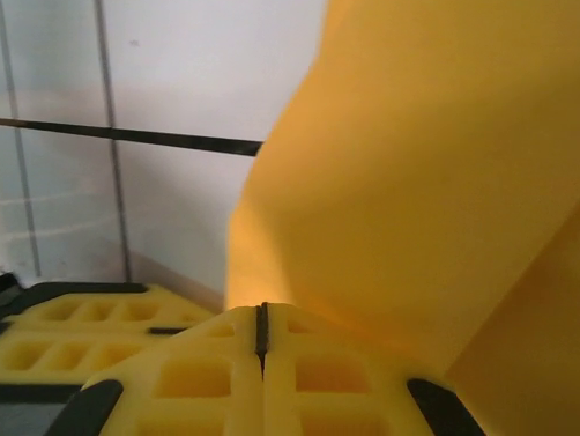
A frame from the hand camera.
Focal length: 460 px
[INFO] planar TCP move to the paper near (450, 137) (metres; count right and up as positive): 0.029, 0.044
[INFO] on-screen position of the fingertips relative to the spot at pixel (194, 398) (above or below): above
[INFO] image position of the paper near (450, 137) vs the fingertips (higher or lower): higher
